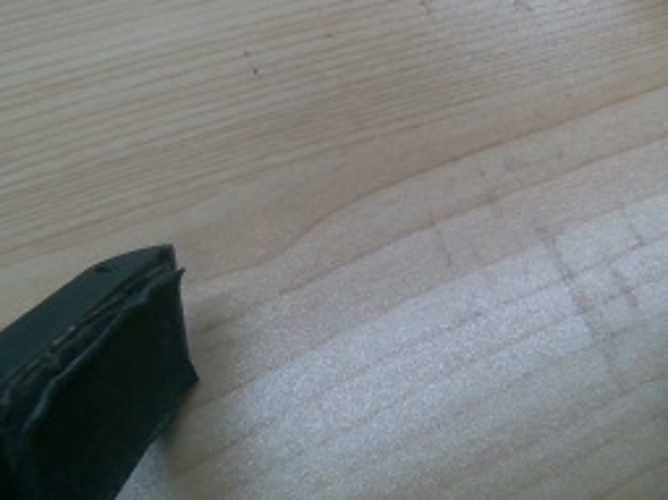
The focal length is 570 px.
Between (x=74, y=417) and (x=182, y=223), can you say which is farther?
(x=182, y=223)

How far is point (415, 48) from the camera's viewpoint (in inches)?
5.00

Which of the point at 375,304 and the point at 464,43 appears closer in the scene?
the point at 375,304

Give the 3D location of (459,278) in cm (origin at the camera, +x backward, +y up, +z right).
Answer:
(-10.3, -0.5, 2.3)

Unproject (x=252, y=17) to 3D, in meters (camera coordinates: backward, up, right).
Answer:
(-0.136, 0.056, -0.019)

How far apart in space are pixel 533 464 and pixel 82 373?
6.7 cm

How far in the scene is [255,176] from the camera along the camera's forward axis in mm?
118

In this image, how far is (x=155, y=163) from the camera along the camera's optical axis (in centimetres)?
12.2

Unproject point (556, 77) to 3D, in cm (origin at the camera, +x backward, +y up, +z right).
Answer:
(-11.9, 3.8, 4.9)

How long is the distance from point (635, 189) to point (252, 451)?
0.282 ft

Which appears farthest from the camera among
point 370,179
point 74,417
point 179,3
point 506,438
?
point 179,3

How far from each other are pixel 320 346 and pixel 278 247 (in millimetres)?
21

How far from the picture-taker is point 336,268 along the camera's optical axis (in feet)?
0.352

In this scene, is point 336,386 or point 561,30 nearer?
point 336,386

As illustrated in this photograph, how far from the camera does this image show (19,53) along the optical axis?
0.458ft

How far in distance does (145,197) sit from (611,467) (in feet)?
0.325

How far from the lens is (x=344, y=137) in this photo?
0.392ft

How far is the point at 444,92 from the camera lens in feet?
0.397

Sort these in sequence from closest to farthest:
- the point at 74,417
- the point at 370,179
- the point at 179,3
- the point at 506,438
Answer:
the point at 74,417 < the point at 506,438 < the point at 370,179 < the point at 179,3

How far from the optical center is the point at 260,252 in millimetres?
111

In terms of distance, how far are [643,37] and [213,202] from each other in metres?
0.102

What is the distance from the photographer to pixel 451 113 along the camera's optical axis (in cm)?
11.9

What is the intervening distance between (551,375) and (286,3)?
103mm
